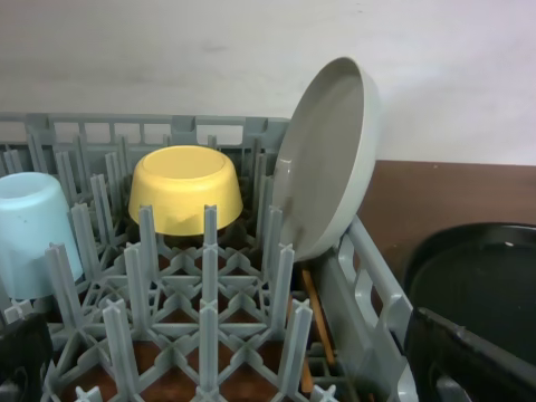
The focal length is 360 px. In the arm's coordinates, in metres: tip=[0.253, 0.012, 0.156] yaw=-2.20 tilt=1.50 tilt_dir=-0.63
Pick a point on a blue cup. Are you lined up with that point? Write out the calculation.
Blue cup: at (22, 200)
Spot straight below the gripper: below the image
Error right in the image: about -0.148 m
Error up in the image: about 0.159 m
Image right, in the arm's axes = (cos(yaw), sin(yaw)) = (cos(-2.20), sin(-2.20)) = (-0.589, -0.808)
Image up, in the arm's axes = (-sin(yaw), cos(yaw)) = (0.808, -0.589)
Move = error right * image right + error up * image up = -0.148 * (-0.589, -0.808) + 0.159 * (0.808, -0.589) = (0.216, 0.026) m
Goal = tip + move = (0.253, 0.012) + (0.216, 0.026) = (0.469, 0.038) m
Distance to move = sqrt(0.216^2 + 0.026^2) = 0.218 m
Lined up (within 0.02 m)? 0.218 >= 0.02, so no
